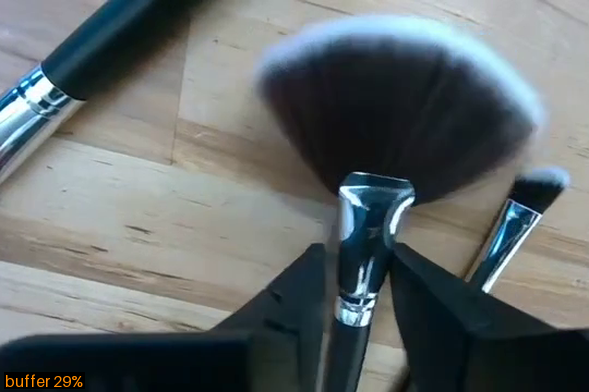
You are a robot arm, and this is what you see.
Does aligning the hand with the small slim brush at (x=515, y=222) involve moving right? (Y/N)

Y.

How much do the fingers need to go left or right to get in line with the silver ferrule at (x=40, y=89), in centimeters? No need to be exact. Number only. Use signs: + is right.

-8

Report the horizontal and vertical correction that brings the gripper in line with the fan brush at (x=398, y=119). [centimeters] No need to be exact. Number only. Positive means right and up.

1, 4

